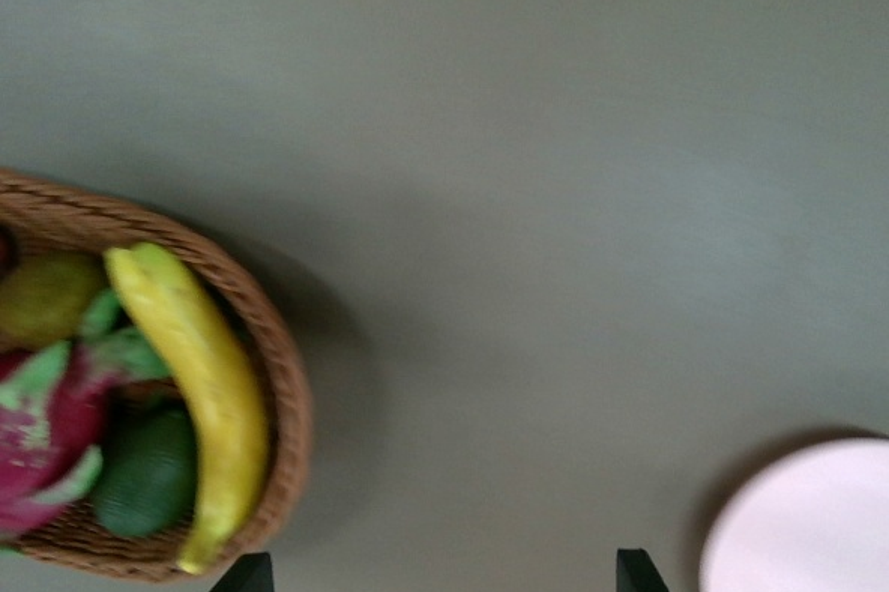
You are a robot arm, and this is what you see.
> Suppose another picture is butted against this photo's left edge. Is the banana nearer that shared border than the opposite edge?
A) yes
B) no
A
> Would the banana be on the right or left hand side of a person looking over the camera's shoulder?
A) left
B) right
A
